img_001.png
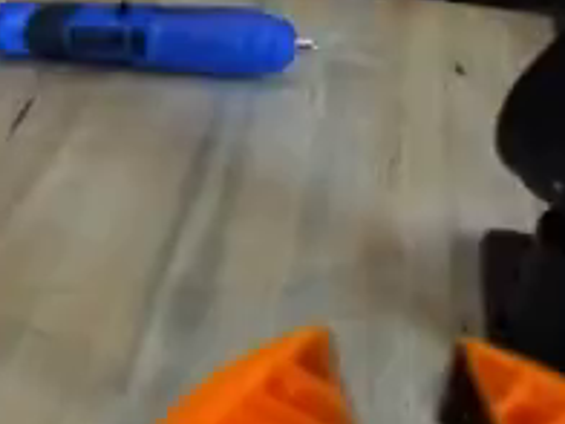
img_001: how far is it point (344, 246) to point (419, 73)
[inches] Going straight from point (344, 246) to point (419, 73) covers 10.2 in.
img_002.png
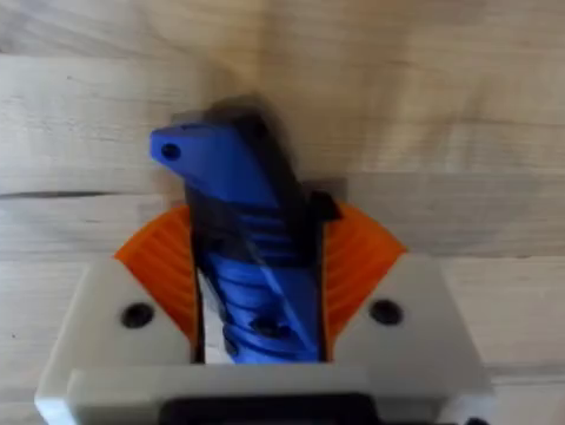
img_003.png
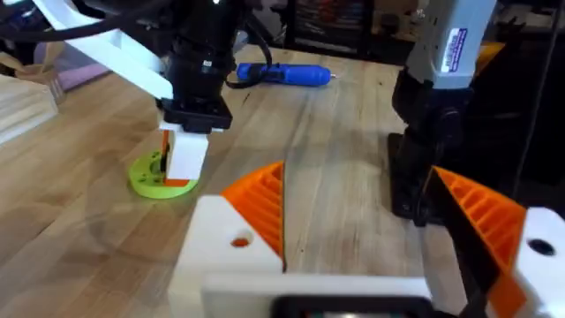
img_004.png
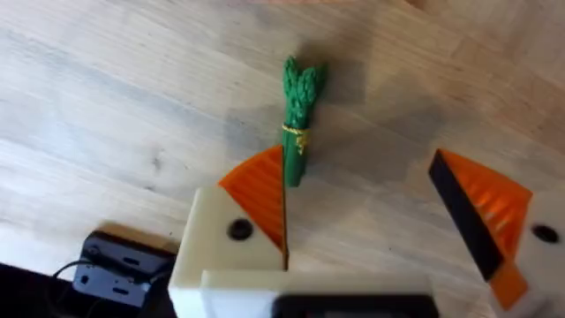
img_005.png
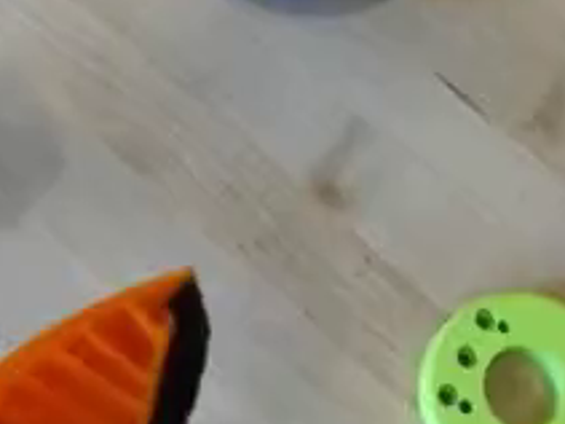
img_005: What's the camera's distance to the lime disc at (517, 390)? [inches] The camera is separated from the lime disc at (517, 390) by 16.8 in.
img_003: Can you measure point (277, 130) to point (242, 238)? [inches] A string stretched from point (277, 130) to point (242, 238) would measure 17.8 in.
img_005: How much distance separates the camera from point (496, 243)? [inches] The distance from the camera to point (496, 243) is 18.0 in.
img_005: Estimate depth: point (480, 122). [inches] The photo places point (480, 122) at a depth of 18.9 in.
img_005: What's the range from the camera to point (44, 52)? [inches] The depth of point (44, 52) is 18.8 in.
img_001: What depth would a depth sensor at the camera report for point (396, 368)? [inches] The depth of point (396, 368) is 18.9 in.
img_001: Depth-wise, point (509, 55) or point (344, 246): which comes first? For point (509, 55) versus point (344, 246), closer to the camera is point (344, 246).
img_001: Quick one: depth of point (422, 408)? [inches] The photo places point (422, 408) at a depth of 18.0 in.
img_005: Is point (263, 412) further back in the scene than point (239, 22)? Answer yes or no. no
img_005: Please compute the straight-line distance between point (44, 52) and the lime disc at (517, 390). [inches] Going straight from point (44, 52) to the lime disc at (517, 390) covers 10.5 in.
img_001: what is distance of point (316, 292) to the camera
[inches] The depth of point (316, 292) is 20.5 in.
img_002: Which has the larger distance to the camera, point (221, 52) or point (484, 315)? Looking at point (221, 52) and point (484, 315), the one further back is point (484, 315).
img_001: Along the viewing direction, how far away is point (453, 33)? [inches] Along the camera's viewing axis, point (453, 33) is 34.1 in out.
